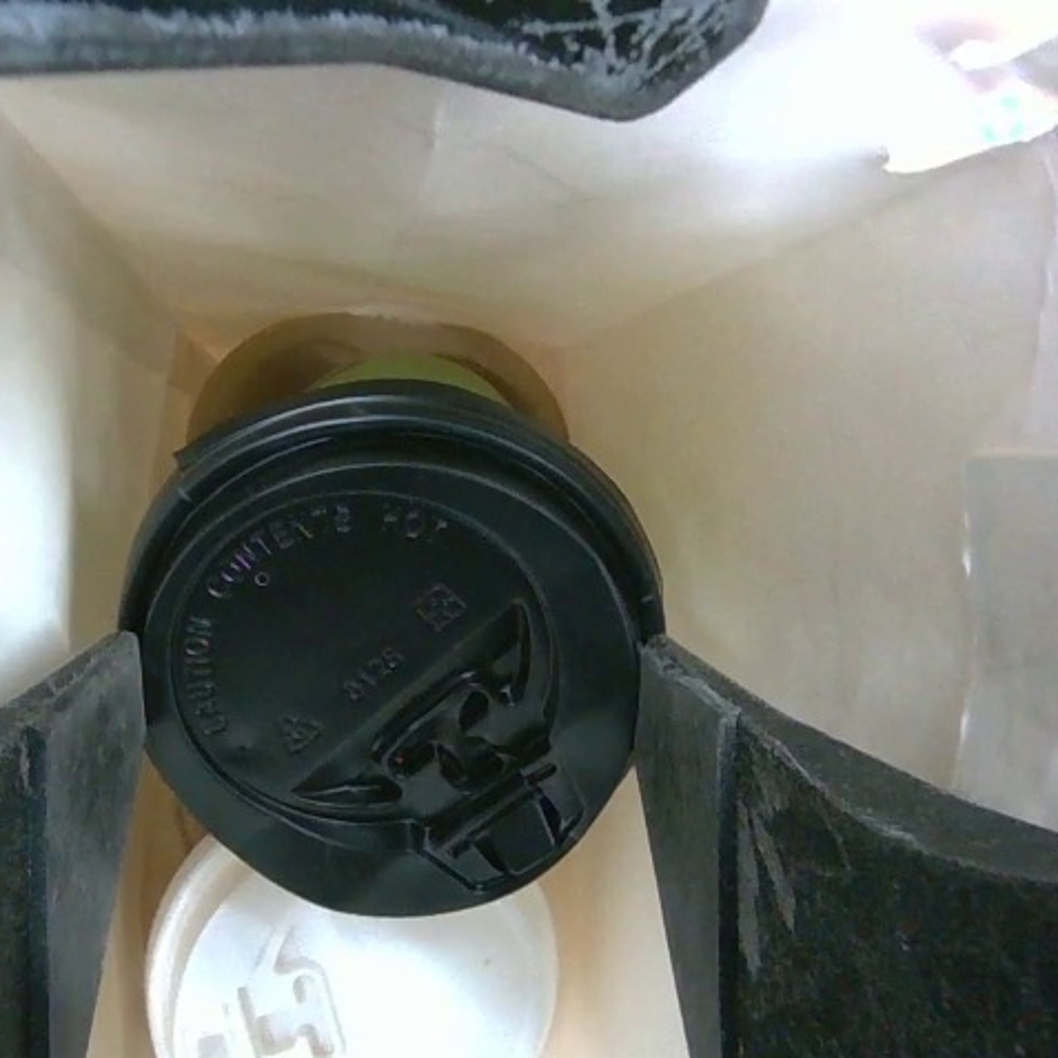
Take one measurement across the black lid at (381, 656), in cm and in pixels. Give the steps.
Actual size ≈ 8.5 cm
Endpoints: (322, 903), (447, 385)
Apparent size = √((447 - 322)² + (903 - 385)²) = 533 px
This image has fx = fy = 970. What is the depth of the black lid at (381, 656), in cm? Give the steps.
Distance = focal length · actual size / apparent size = 970 · 8.5 / 533 = 15.5 cm
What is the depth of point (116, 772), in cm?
12.6
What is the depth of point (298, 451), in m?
0.139
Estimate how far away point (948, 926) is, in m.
0.061
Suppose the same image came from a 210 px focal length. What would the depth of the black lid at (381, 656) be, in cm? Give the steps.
Distance = focal length · actual size / apparent size = 210 · 8.5 / 533 = 3.3 cm
